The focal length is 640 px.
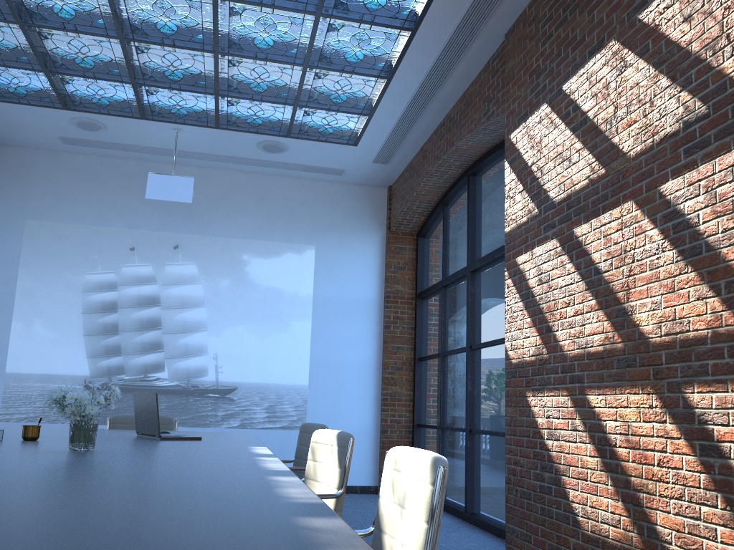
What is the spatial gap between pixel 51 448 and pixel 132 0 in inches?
139

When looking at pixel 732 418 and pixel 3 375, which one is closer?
pixel 732 418

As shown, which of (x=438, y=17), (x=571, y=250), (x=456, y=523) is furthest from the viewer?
(x=456, y=523)

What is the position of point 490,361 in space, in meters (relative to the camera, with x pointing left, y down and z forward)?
(-1.18, 0.58, 6.04)

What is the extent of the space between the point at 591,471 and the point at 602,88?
7.02 ft

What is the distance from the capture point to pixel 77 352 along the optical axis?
7413 mm

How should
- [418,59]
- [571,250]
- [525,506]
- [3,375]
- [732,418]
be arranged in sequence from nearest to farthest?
[732,418] < [571,250] < [525,506] < [418,59] < [3,375]

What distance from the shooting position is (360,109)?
21.1 ft

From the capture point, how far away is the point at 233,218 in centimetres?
807

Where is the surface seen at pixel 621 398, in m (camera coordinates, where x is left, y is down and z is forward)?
(-1.29, 0.50, 3.23)

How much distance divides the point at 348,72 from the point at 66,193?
160 inches

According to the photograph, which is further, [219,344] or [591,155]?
[219,344]

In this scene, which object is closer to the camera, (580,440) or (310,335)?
(580,440)

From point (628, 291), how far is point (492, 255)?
2813 mm

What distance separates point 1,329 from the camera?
7.28 m

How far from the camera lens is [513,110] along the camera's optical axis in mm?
4766

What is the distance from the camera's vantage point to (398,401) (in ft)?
26.4

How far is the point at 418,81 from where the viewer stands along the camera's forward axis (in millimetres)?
5792

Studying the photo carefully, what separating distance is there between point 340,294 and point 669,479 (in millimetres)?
5702

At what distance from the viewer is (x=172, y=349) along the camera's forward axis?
7.66 metres

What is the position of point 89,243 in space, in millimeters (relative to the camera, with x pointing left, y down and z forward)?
(3341, -689, 7640)

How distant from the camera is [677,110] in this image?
2.97m

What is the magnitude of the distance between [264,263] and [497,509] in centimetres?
417
